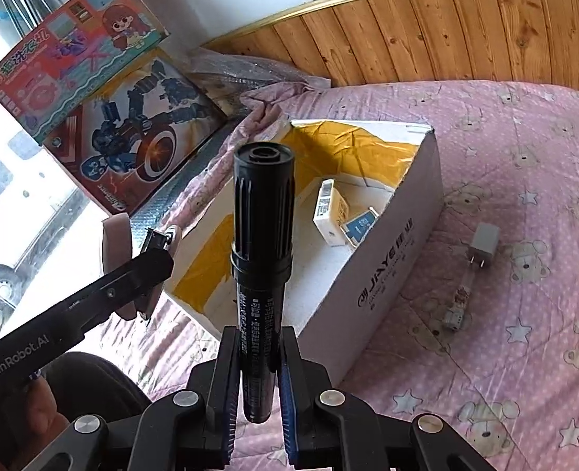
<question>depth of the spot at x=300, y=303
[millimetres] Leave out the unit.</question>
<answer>395</answer>
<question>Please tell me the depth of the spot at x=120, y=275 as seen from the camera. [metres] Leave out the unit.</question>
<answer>0.145</answer>
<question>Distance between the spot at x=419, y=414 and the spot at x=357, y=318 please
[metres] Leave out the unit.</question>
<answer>0.113</answer>
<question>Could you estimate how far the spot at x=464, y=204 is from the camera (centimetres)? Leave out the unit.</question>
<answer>38.1</answer>
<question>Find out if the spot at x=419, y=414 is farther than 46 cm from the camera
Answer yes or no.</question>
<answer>no</answer>
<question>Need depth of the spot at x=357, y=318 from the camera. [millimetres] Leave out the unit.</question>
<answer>280</answer>
